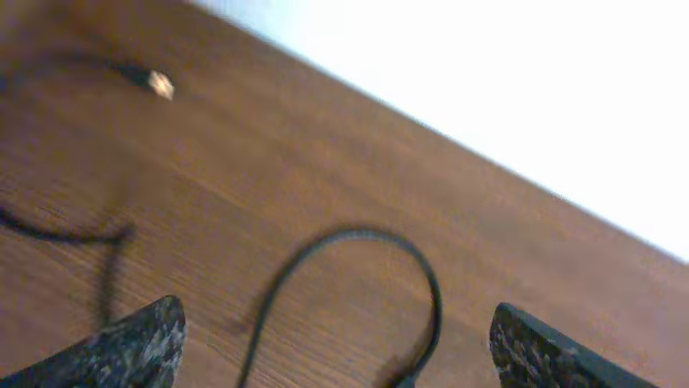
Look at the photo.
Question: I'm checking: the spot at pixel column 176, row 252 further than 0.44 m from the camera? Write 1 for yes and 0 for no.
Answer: 0

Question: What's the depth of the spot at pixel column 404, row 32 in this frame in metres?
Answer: 0.253 m

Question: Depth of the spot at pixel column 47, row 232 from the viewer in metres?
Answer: 0.249 m

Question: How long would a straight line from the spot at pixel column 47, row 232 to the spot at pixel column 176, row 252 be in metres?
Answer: 0.090 m

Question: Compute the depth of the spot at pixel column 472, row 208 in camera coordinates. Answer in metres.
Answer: 0.310 m

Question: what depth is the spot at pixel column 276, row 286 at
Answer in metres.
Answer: 0.264 m

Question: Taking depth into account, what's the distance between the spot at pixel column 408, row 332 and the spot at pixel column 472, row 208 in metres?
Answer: 0.121 m

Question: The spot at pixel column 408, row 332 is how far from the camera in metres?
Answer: 0.270 m

